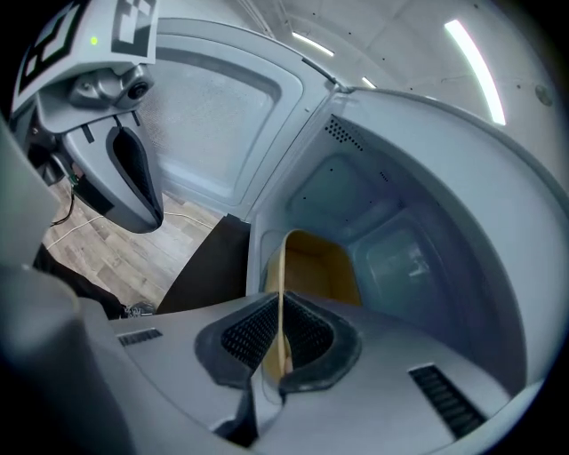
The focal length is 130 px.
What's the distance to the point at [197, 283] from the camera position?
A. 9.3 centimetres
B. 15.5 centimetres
B
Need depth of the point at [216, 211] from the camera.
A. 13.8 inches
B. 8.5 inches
B
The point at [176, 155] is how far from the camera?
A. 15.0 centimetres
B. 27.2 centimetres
A
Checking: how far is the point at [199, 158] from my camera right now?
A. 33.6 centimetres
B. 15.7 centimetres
B
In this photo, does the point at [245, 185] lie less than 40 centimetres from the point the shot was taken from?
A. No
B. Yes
B
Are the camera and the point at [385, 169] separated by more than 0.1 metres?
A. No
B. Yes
B
